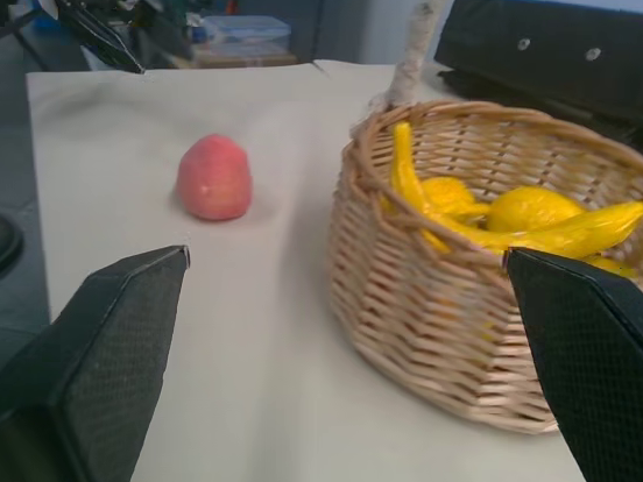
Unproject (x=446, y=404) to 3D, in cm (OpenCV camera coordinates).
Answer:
(6.5, 8.6, 24.2)

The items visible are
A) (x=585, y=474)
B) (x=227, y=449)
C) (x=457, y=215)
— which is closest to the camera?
(x=585, y=474)

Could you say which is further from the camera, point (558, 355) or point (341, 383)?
point (341, 383)

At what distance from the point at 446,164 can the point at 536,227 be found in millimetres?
81

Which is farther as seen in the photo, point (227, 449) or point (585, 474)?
point (227, 449)

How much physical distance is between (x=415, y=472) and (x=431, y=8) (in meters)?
0.252

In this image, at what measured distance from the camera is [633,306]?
0.069 metres

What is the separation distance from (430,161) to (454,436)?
0.199 m

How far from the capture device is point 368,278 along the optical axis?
243 mm

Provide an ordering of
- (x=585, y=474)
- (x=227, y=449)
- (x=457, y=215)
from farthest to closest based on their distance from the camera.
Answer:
(x=457, y=215)
(x=227, y=449)
(x=585, y=474)

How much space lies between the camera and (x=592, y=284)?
74 mm

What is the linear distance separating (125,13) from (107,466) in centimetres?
46.1

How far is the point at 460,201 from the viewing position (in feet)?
1.086

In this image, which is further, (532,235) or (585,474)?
(532,235)

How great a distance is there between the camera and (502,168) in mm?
355

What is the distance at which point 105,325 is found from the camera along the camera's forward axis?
0.206 feet

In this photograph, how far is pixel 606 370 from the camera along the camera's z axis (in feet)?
0.224

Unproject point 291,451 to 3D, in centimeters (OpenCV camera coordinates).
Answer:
(-1.4, 10.1, 22.1)

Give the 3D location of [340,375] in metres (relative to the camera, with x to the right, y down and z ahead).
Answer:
(0.011, 0.075, 0.258)

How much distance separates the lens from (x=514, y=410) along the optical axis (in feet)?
0.748

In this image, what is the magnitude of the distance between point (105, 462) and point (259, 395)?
0.620ft

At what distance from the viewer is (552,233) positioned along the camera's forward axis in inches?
10.94

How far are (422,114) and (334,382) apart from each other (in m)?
0.192
